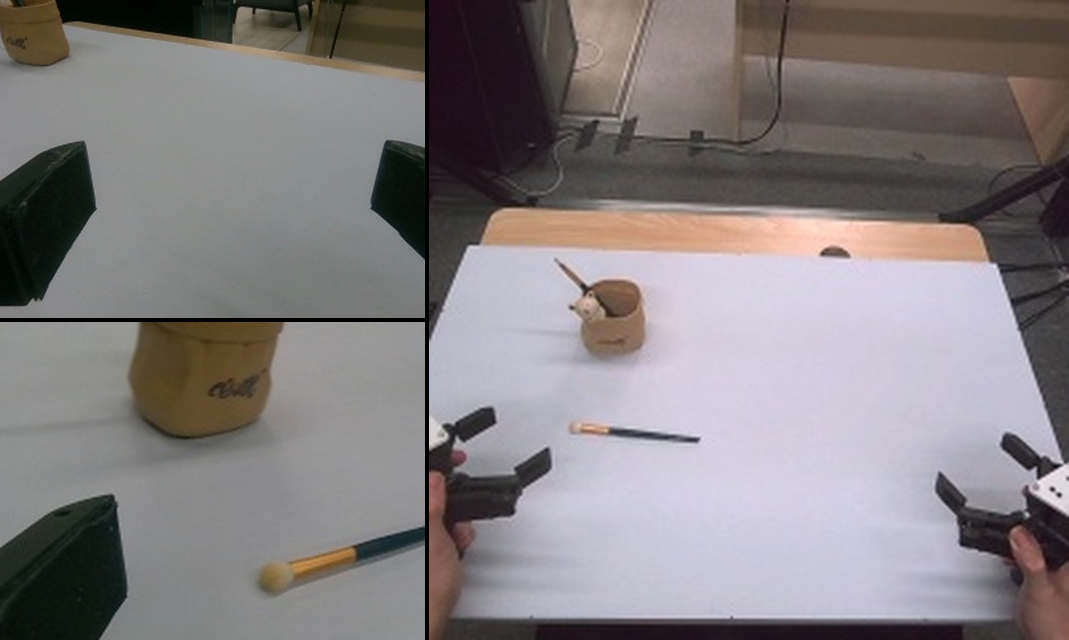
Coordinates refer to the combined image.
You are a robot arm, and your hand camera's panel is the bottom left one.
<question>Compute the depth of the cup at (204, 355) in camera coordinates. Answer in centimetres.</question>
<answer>23.0 cm.</answer>
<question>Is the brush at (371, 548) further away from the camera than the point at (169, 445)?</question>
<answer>Nope.</answer>
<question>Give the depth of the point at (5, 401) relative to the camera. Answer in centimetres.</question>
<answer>27.2 cm.</answer>
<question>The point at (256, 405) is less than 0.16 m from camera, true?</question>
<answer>Nope.</answer>
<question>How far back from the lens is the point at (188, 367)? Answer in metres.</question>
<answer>0.233 m.</answer>
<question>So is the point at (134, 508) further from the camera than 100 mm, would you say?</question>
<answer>Yep.</answer>
